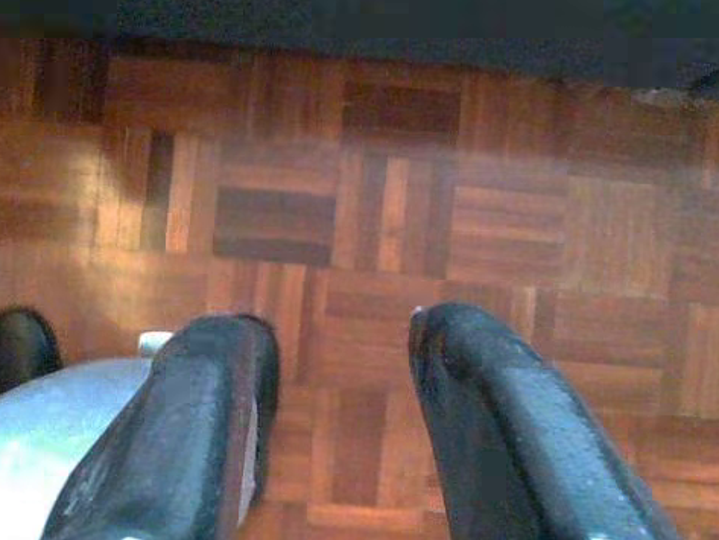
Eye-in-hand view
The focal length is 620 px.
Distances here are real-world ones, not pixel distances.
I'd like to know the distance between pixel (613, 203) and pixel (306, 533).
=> 51.7 centimeters.
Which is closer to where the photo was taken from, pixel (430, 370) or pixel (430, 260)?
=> Pixel (430, 370).
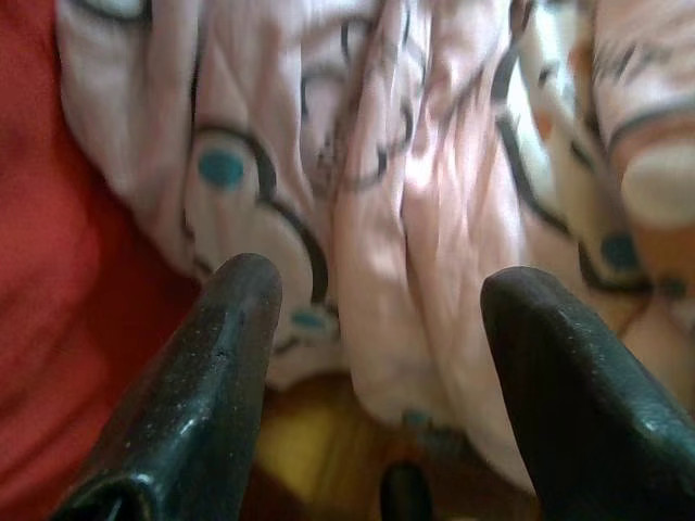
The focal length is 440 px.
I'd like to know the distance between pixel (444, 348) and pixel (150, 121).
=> 22.9 centimeters.
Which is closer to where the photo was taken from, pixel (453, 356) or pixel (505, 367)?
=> Pixel (505, 367).
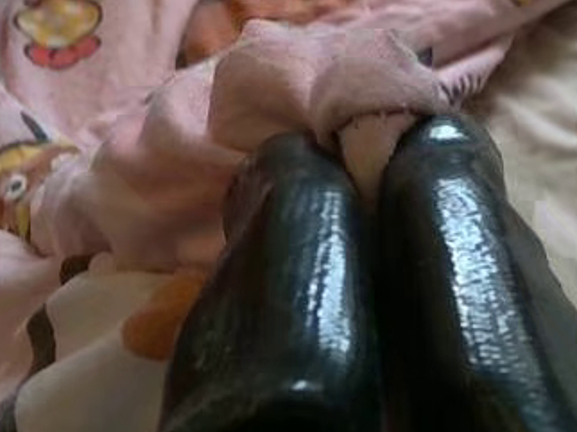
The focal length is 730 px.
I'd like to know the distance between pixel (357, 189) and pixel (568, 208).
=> 31.8 centimeters.
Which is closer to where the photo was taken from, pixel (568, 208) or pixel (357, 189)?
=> Pixel (357, 189).
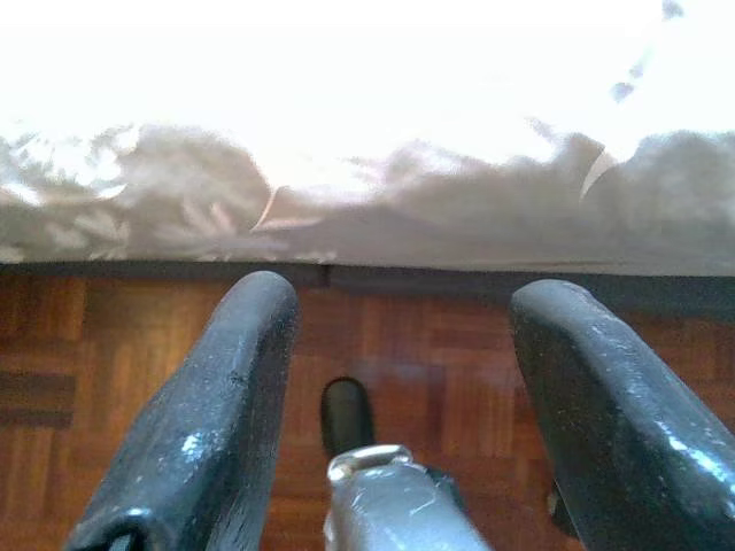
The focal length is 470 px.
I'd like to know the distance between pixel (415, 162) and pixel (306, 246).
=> 11.4 centimeters.
